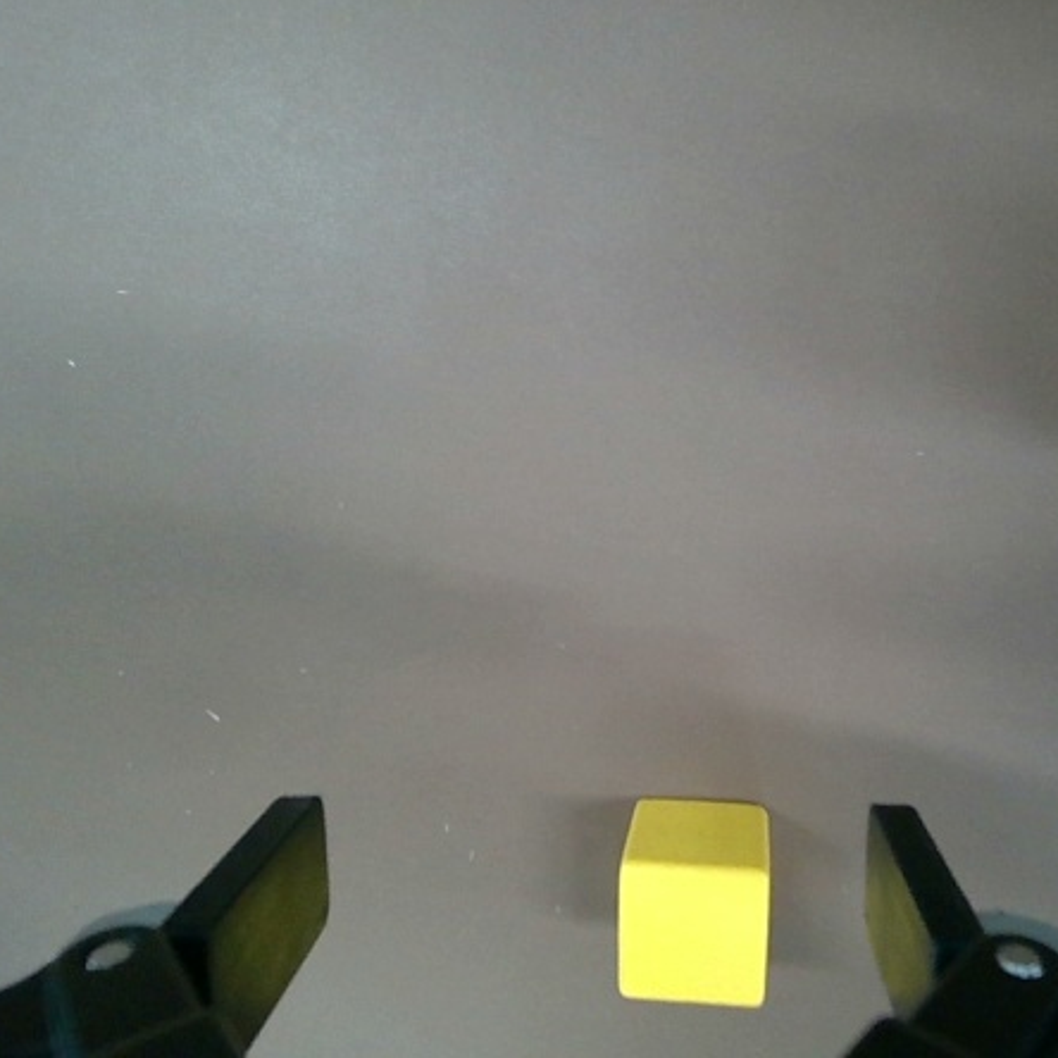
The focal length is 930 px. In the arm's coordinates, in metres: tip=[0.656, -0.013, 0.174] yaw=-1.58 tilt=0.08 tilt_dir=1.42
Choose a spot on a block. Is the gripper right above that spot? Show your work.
Block: pixel (694, 878)
Going straight down, the gripper lands at: (671, 602)
Offset right in the image ≈ 0.010 m
Offset up in the image ≈ -0.082 m
Image right, in the arm's axes = (cos(yaw), sin(yaw)) = (cos(-1.58), sin(-1.58)) = (-0.009, -1.000)
Image up, in the arm's axes = (-sin(yaw), cos(yaw)) = (1.000, -0.009)
Move = offset right × image right + offset up × image up = 0.010 × (-0.009, -1.000) + (-0.082) × (1.000, -0.009) = (-0.082, -0.009) m
Goal = tip + move = (0.656, -0.013) + (-0.082, -0.009) = (0.574, -0.022) m
Length of the move = √((-0.082)² + (-0.009)²) = 0.082 m
Lined up (within 0.02 m)? 0.082 ≥ 0.02, so no
